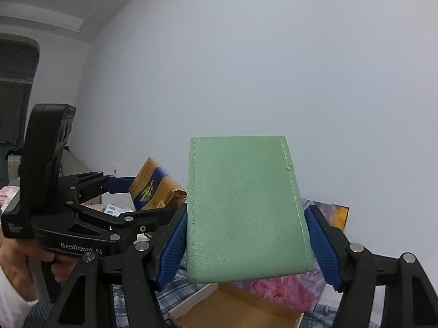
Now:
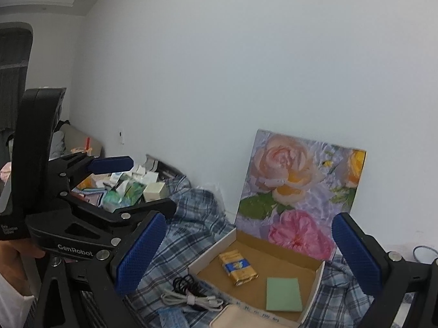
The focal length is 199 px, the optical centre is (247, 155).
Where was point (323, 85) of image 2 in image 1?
[309, 141]
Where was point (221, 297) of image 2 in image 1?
out of view
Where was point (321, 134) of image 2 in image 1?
[305, 191]
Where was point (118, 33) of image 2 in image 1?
[118, 67]
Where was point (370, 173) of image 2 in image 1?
[354, 228]
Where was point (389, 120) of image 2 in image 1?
[376, 175]
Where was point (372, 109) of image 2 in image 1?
[358, 164]
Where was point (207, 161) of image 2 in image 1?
hidden
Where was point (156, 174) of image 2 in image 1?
hidden
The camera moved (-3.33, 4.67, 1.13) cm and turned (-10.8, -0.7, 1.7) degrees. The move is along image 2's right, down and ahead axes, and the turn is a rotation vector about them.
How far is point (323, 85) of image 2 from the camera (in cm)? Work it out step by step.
Match in image 1: (309, 141)
Lens distortion: too large to triangulate
Depth by eye ~ 45.2 cm
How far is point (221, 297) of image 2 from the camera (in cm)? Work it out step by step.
Match in image 1: out of view, so can't triangulate
Depth by eye ~ 29.8 cm
